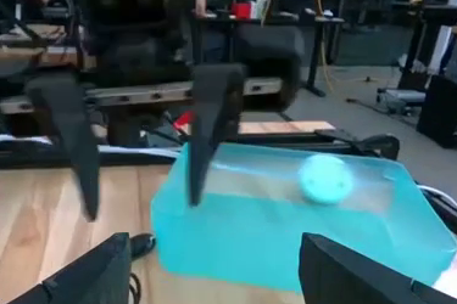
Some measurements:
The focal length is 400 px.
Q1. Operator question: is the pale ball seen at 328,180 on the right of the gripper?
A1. Yes

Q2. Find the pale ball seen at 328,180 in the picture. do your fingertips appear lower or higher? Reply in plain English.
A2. The fingertips are lower in the picture.

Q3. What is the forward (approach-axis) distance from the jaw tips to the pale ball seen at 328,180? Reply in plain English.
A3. Measured along the approach axis, the fingertips are short of the pale ball seen at 328,180 by 359 millimeters.

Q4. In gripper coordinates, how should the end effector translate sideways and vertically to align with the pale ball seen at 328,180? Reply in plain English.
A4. In the gripper frame, pointing the fingers straight at the pale ball seen at 328,180 calls for a shift of 161 millimeters right and 104 millimeters down.

